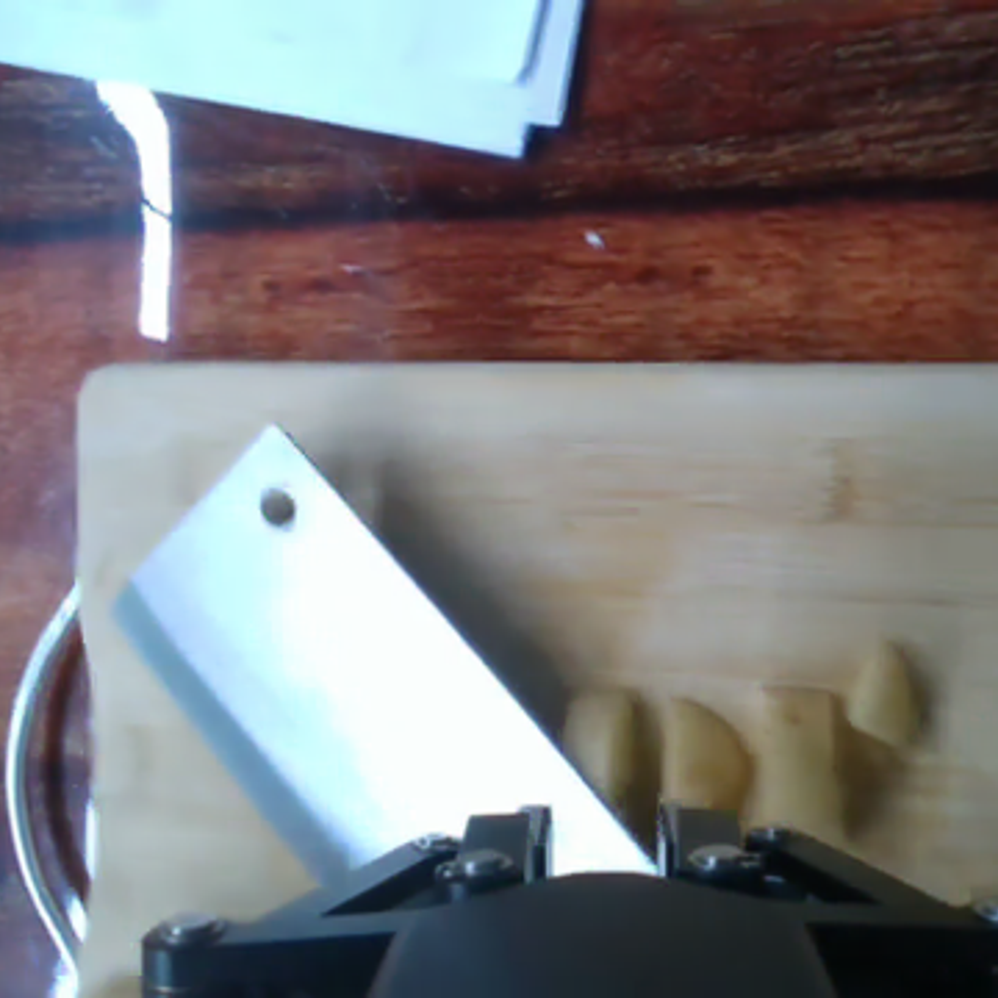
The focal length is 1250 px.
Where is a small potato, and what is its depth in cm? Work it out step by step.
Pixel: (705, 752)
Opposite edges: (663, 755), (747, 755)
Size in the image = 747 − 663 = 84 px
True size ≈ 2.1 cm
Depth = focal length × true size / size in the image = 1250 × 2.1 / 84 = 31.2 cm
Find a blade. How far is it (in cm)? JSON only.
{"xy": [378, 744], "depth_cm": 29.4}
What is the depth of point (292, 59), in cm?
34.2
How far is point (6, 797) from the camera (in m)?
0.360
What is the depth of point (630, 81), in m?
0.328
